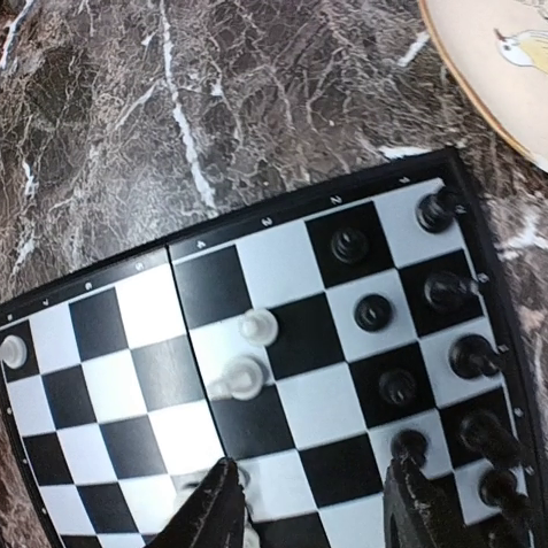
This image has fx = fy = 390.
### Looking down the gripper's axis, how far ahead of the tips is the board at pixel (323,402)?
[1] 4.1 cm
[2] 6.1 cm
2

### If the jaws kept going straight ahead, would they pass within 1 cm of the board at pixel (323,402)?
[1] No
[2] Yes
1

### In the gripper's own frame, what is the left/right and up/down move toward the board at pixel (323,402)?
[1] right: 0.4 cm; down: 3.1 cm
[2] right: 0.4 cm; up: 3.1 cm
1

